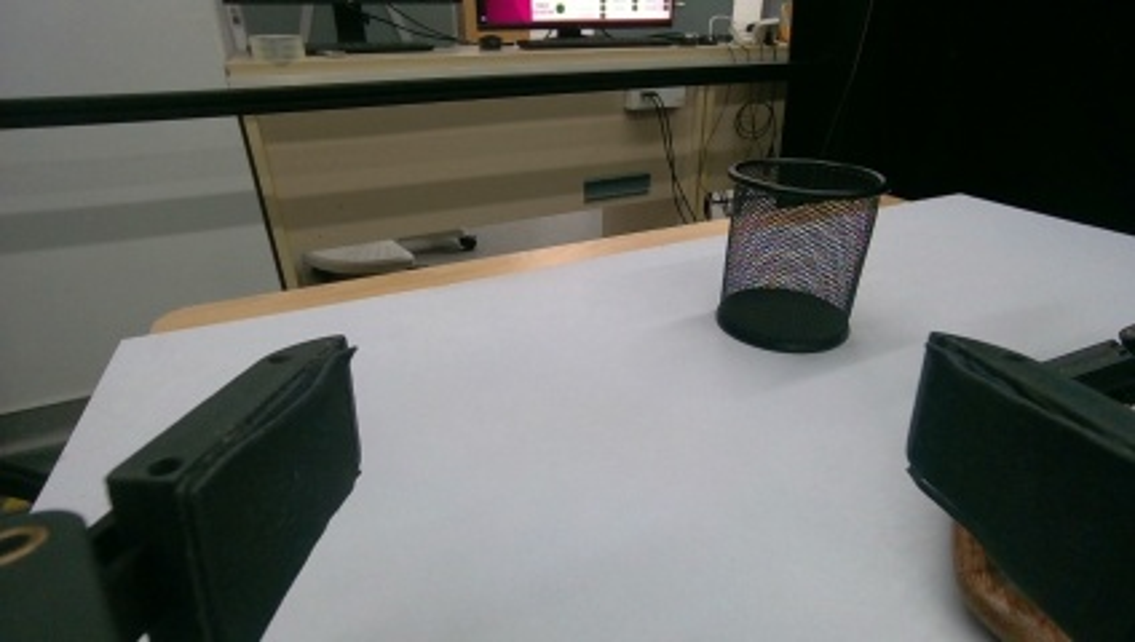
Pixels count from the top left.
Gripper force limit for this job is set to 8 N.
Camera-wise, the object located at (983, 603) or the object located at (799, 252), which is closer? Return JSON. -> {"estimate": "object located at (983, 603)"}
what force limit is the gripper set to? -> The gripper force limit is 8 N.
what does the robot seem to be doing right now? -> The open gripper seems to be getting ready to pick something up from the table.
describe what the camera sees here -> Two dark gripper fingers are open over a white-covered table with a black mesh holder on it, a brown object partly hidden behind the right finger, and a desk with monitors in the background.
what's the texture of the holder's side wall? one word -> Mesh
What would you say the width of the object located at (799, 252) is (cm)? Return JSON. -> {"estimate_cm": 7.7}
